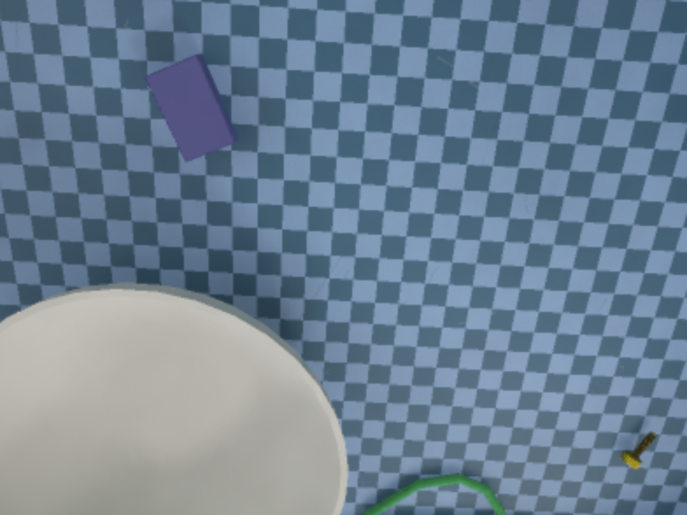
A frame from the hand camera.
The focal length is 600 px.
Operator: Given 46 centimetres, is the block near (191, 107) nearer the camera than that? (Y/N)
Robot: Y.
Operator: I'd like the distance from the camera to the surface at (293, 326). [centimetres] No need to be exact. Spell it out.
Robot: Twenty-eight centimetres.
Operator: Camera-to-surface at (530, 67) range, in centimetres? No need to be exact. Spell it out.
Robot: Twenty-four centimetres.
Operator: Along the viewing direction, how far away is the bowl near (146, 444), in centimetres? No need to be exact. Spell it out.
Robot: Twenty-nine centimetres.
Operator: what is distance of the surface at (479, 305) to the camera
[centimetres] No need to be exact. Spell it out.
Robot: Twenty-eight centimetres.
